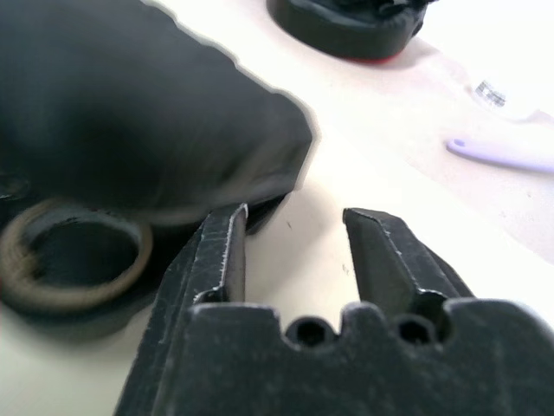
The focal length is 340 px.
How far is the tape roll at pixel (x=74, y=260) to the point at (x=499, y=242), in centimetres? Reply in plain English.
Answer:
The distance from the tape roll at pixel (x=74, y=260) to the point at (x=499, y=242) is 26.3cm.
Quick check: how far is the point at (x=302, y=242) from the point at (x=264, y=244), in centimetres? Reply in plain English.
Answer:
Taking depth into account, the point at (x=302, y=242) and the point at (x=264, y=244) are 2.2cm apart.
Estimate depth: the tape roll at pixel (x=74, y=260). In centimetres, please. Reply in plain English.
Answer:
The camera depth at the tape roll at pixel (x=74, y=260) is 12.7cm.
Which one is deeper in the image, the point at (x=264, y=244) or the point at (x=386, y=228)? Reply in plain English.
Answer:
Of the two, the point at (x=386, y=228) and the point at (x=264, y=244), the farther is the point at (x=264, y=244).
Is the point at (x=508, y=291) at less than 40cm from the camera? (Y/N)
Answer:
Y.
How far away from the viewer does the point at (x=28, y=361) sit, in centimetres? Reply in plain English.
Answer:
From the viewpoint of this photo, the point at (x=28, y=361) is 11.0cm away.
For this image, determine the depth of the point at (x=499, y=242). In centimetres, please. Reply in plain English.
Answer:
Looking through the camera, the point at (x=499, y=242) is about 24.3cm away.
